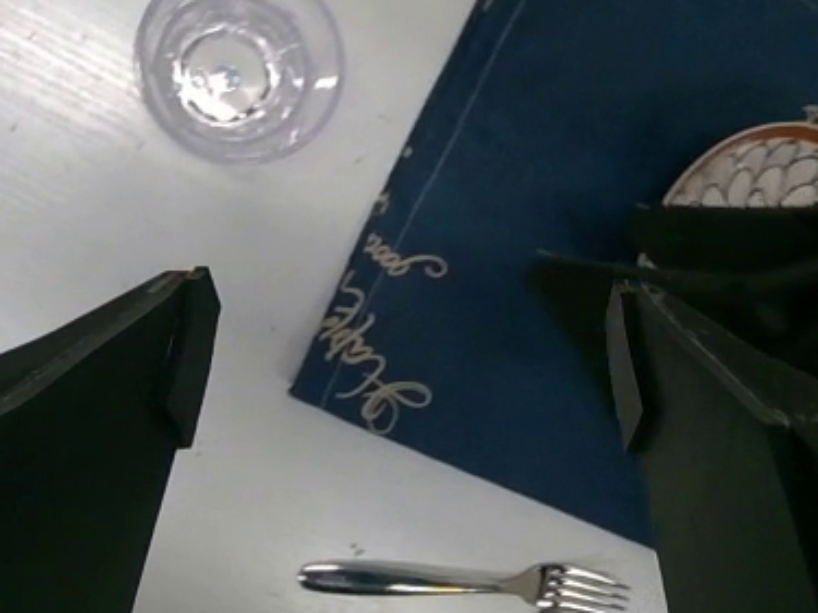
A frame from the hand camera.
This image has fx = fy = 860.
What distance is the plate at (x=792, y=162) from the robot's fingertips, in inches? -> 17.0 inches
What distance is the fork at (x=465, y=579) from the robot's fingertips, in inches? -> 15.5 inches
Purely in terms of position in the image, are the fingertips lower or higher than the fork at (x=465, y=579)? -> higher
